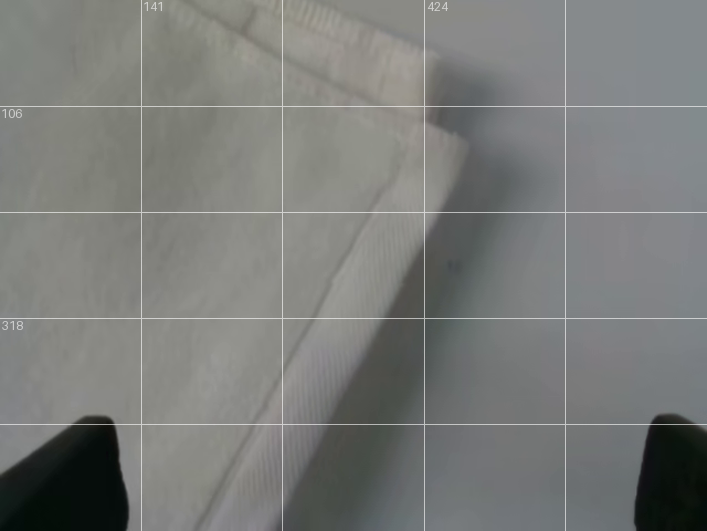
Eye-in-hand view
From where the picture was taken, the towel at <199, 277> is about 18.2 cm away.
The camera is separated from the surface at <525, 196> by 19.3 cm.
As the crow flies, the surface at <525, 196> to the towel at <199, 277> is 11.4 cm.
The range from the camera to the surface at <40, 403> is 17.2 cm.
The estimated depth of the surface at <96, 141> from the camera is 18.3 cm.
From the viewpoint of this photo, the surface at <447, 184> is 18.7 cm away.
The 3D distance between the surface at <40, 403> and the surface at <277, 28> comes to 14.3 cm.
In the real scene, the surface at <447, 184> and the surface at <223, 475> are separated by 11.8 cm, point to point.
